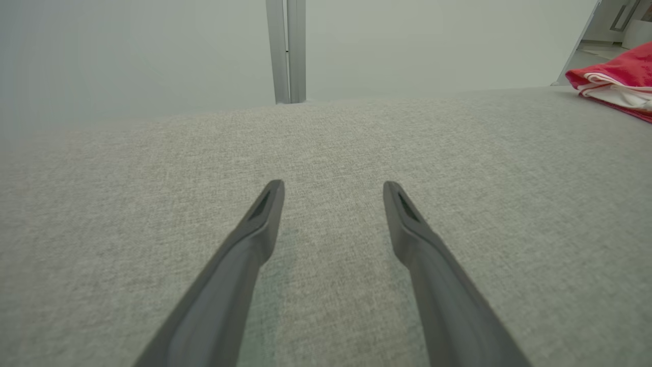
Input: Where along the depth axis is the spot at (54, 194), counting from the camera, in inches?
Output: Maybe 5.2 in.
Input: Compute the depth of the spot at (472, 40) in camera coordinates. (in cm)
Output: 64.6 cm.
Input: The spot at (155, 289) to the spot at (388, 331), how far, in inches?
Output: Best guess: 3.4 in.
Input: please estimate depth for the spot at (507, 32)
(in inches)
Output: 26.4 in, roughly.
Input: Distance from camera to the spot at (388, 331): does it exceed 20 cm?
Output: nope
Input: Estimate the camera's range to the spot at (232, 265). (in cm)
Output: Estimated at 6.8 cm.
